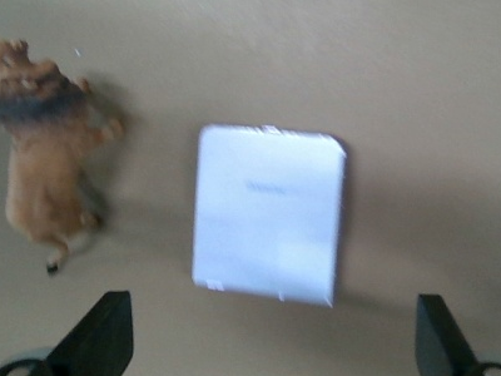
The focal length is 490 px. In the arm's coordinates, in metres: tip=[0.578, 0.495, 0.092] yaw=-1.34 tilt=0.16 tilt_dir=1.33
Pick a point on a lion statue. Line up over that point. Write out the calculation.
Lion statue: at (25, 95)
Going straight down, the gripper lands at: (309, 243)
Error right in the image ≈ -0.108 m
Error up in the image ≈ 0.074 m
Image right, in the arm's axes = (cos(yaw), sin(yaw)) = (cos(-1.34), sin(-1.34)) = (0.229, -0.973)
Image up, in the arm's axes = (-sin(yaw), cos(yaw)) = (0.973, 0.229)
Move = error right × image right + error up × image up = -0.108 × (0.229, -0.973) + 0.074 × (0.973, 0.229) = (0.047, 0.122) m
New position = tip + move = (0.578, 0.495) + (0.047, 0.122) = (0.625, 0.617) m
Length of the move = √(0.047² + 0.122²) = 0.131 m
Lined up to begin with (within 0.02 m)? 0.131 ≥ 0.02, so no
